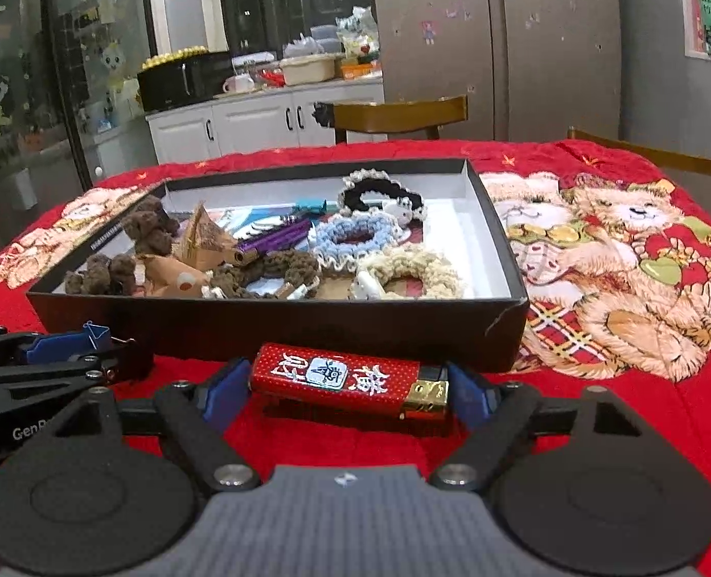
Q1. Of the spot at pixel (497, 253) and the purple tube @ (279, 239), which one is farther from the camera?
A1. the purple tube @ (279, 239)

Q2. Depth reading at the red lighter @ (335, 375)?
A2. around 139 millimeters

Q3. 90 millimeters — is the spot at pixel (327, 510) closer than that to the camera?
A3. yes

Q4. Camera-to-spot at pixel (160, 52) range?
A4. around 1851 millimeters

